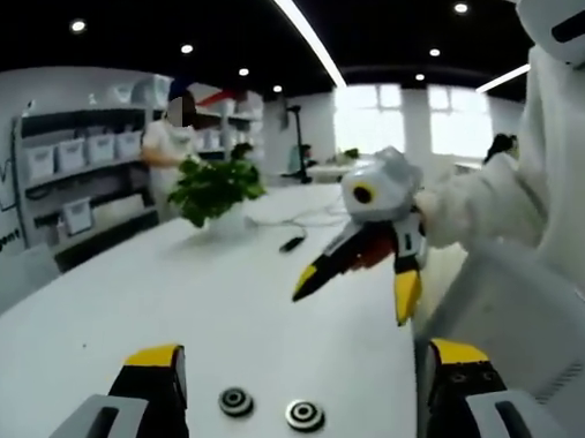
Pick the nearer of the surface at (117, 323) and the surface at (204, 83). surface at (117, 323)
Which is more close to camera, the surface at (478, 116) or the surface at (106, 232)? surface at (106, 232)
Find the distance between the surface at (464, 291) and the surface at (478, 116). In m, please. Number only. 5.71
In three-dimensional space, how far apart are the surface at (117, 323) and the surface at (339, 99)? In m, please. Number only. 5.51
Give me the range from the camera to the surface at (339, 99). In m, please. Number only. 4.89
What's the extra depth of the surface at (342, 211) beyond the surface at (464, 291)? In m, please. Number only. 0.84
